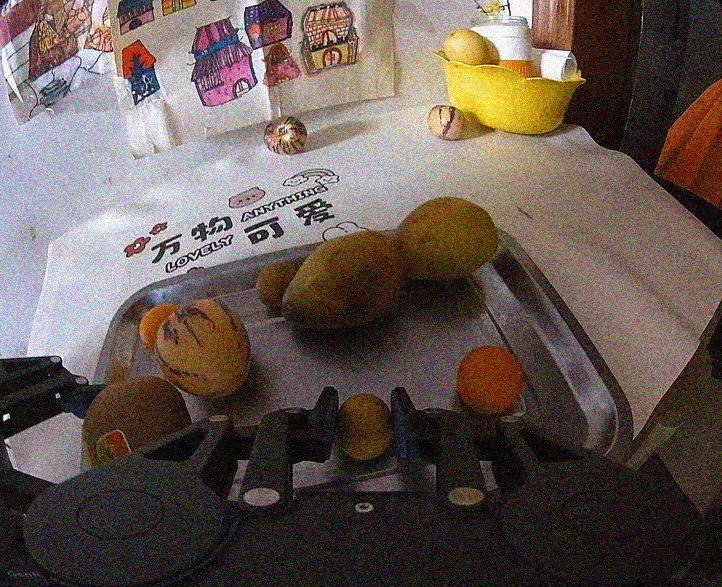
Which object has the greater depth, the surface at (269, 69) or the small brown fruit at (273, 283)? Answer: the surface at (269, 69)
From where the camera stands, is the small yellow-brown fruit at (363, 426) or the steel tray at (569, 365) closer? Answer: the small yellow-brown fruit
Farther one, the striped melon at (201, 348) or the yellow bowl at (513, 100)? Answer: the yellow bowl
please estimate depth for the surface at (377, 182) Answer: 33.2 cm
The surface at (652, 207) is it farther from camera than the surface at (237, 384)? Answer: yes
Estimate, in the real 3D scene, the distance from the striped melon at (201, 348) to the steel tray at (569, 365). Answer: 19.6 cm
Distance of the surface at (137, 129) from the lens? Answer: 32.7 cm
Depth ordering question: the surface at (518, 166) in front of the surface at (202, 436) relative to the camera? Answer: no
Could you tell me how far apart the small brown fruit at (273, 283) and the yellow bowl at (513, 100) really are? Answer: 35.5 cm
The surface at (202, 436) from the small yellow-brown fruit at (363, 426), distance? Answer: 6.5 cm
